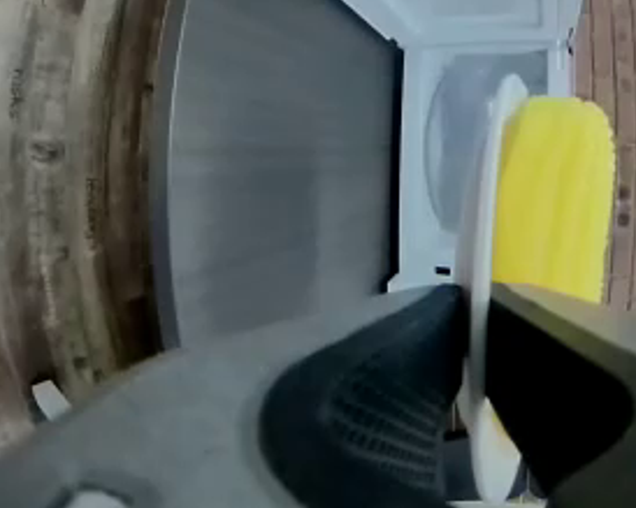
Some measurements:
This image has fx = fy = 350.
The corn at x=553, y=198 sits 11.5 cm from the camera.
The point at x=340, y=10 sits 31.9 cm from the camera.
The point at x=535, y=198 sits 11.7 cm from the camera.
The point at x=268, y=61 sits 27.2 cm from the camera.
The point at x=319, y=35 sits 30.8 cm from the camera.
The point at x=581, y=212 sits 11.3 cm from the camera.
